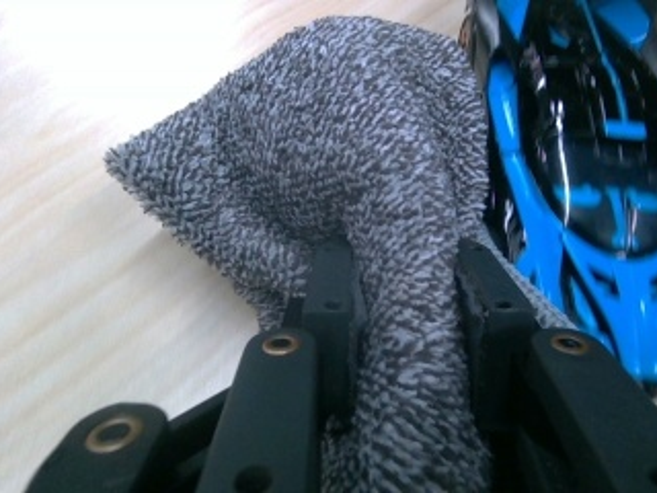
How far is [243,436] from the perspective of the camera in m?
0.05

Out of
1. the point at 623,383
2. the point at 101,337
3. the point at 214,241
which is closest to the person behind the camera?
the point at 623,383

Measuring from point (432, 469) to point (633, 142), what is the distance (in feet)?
0.35

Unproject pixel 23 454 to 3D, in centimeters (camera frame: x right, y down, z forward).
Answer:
(-7.3, 5.0, 11.1)

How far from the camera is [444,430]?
70mm

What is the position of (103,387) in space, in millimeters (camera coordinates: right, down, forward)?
(-58, 36, 118)

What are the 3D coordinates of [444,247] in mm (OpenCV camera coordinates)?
(22, 0, 83)

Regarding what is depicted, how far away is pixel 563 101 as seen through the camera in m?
0.12

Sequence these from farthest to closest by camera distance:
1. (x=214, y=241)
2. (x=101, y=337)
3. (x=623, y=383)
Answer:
1. (x=101, y=337)
2. (x=214, y=241)
3. (x=623, y=383)

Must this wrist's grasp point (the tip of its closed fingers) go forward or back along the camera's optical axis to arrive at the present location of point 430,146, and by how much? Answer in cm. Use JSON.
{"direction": "back", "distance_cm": 2.3}

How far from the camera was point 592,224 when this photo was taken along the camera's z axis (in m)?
0.11

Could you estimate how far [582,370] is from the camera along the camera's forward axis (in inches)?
2.35

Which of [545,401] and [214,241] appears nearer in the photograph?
[545,401]

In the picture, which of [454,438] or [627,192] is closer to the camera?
[454,438]

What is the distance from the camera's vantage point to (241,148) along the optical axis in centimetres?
10.0

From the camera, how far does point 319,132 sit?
0.09 meters

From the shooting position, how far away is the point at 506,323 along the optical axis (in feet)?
0.23

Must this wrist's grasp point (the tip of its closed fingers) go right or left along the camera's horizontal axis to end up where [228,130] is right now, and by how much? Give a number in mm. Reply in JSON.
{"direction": "left", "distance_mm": 39}

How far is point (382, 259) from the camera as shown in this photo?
0.08 metres

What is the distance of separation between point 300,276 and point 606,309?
0.250 feet

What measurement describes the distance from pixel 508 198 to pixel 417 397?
0.223ft

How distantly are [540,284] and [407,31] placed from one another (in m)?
0.07

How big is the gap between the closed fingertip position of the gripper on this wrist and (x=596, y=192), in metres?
0.06

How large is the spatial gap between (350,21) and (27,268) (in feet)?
0.37

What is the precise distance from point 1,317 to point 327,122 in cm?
10.5

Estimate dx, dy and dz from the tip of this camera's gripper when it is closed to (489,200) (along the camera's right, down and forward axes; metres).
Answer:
(0.027, -0.020, 0.008)

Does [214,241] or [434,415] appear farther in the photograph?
[214,241]
